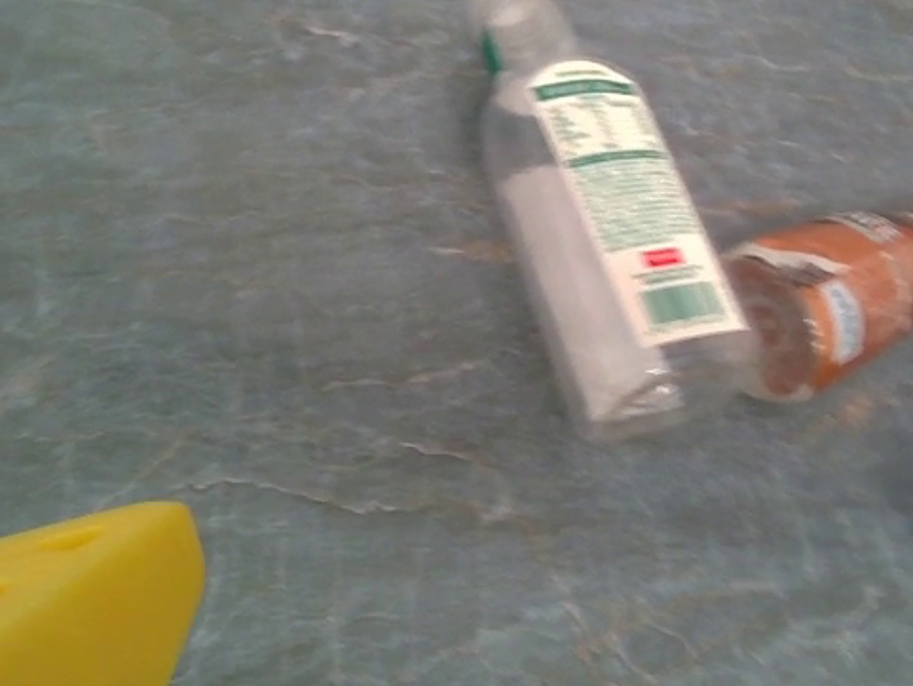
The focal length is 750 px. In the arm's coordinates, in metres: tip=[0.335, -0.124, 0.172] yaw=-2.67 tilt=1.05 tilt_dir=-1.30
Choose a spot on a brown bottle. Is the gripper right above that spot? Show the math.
Brown bottle: pixel (845, 299)
Where the gripper would land: (405, 651)
Error right in the picture ≈ 0.129 m
Error up in the picture ≈ 0.106 m
Picture right, in the arm's axes = (cos(yaw), sin(yaw)) = (cos(-2.67), sin(-2.67)) = (-0.891, -0.454)
Picture up, in the arm's axes = (-sin(yaw), cos(yaw)) = (0.454, -0.891)
Move = error right × picture right + error up × picture up = 0.129 × (-0.891, -0.454) + 0.106 × (0.454, -0.891) = (-0.067, -0.153) m
Goal = tip + move = (0.335, -0.124) + (-0.067, -0.153) = (0.268, -0.277) m
Length of the move = √((-0.067)² + (-0.153)²) = 0.167 m
Lined up (within 0.02 m)? 0.167 ≥ 0.02, so no
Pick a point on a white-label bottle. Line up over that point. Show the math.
White-label bottle: pixel (598, 255)
Where the gripper would land: (405, 651)
Error right in the picture ≈ 0.039 m
Error up in the picture ≈ 0.108 m
Picture right, in the arm's axes = (cos(yaw), sin(yaw)) = (cos(-2.67), sin(-2.67)) = (-0.891, -0.454)
Picture up, in the arm's axes = (-sin(yaw), cos(yaw)) = (0.454, -0.891)
Move = error right × picture right + error up × picture up = 0.039 × (-0.891, -0.454) + 0.108 × (0.454, -0.891) = (0.014, -0.114) m
Goal = tip + move = (0.335, -0.124) + (0.014, -0.114) = (0.349, -0.238) m
Length of the move = √(0.014² + (-0.114)²) = 0.115 m
Already lined up (within 0.02 m)? 0.115 ≥ 0.02, so no
